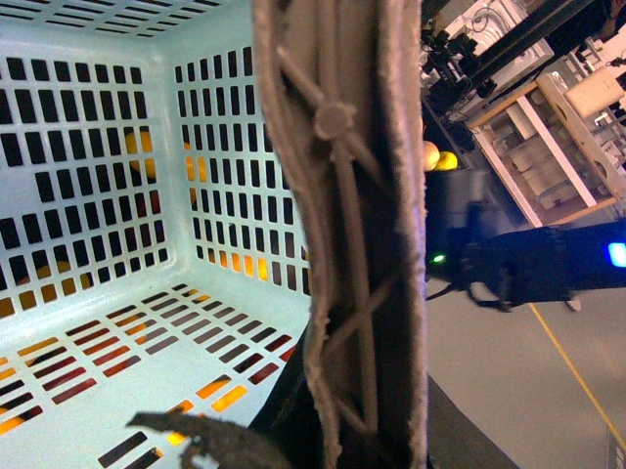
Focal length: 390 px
Input: So how far away from us is the spot at pixel (202, 204) in this picture?
[a] 8.3 inches [b] 12.7 inches [c] 19.4 inches [d] 5.4 inches
Output: [b] 12.7 inches
Input: how about the spot at pixel (148, 106), is it farther than 5.7 inches from the camera
[a] Yes [b] No
Output: [a] Yes
Input: Measure the spot at pixel (134, 84) to the spot at pixel (173, 305), straight line.
[a] 6.7 inches [b] 12.1 inches
Output: [a] 6.7 inches
Input: Which object lies further away from the lens, the spot at pixel (173, 305) or the spot at pixel (43, 230)?
[a] the spot at pixel (43, 230) [b] the spot at pixel (173, 305)
Output: [b] the spot at pixel (173, 305)
Input: Which is closer to the camera if you compare the spot at pixel (447, 438) and the spot at pixel (109, 18)?
[a] the spot at pixel (447, 438) [b] the spot at pixel (109, 18)
Output: [a] the spot at pixel (447, 438)
